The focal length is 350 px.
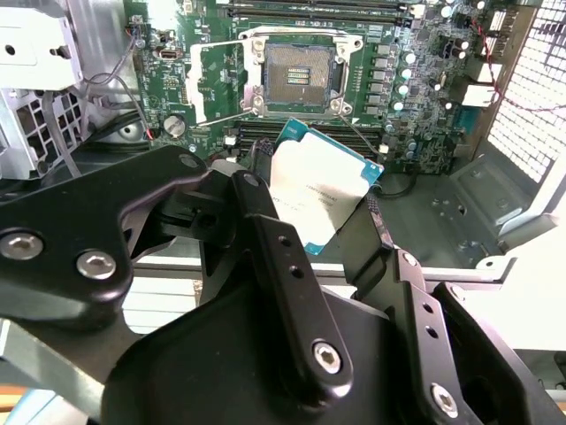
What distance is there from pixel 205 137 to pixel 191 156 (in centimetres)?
23.7

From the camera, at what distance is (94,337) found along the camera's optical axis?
2.54 inches

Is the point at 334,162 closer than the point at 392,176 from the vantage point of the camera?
Yes

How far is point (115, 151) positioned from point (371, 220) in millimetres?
309

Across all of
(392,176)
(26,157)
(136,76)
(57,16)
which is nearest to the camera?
(57,16)

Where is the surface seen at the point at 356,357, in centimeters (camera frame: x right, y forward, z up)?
(1.7, 7.8, -3.3)

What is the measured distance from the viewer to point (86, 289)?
0.06 m

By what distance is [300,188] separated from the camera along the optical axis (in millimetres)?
146

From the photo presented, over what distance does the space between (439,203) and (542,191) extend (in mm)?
100

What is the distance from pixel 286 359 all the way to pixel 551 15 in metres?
0.29

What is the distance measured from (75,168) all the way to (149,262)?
0.11m

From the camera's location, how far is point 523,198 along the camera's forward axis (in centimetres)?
23.2

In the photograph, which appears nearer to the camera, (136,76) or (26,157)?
(26,157)

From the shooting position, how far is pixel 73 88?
0.31 metres

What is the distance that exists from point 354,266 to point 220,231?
5.6 centimetres

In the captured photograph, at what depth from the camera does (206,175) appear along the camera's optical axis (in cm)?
11.2

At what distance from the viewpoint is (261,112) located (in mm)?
319

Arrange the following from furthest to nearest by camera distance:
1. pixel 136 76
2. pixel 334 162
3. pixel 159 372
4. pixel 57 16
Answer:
1. pixel 136 76
2. pixel 57 16
3. pixel 334 162
4. pixel 159 372

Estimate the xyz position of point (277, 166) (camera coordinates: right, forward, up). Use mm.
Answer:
(-2, 147, 18)

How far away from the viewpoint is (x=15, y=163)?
0.27m

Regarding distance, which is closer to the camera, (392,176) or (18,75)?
(18,75)

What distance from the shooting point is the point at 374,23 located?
281 millimetres

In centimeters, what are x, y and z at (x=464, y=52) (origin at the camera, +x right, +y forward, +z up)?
(15.2, 28.7, 13.0)
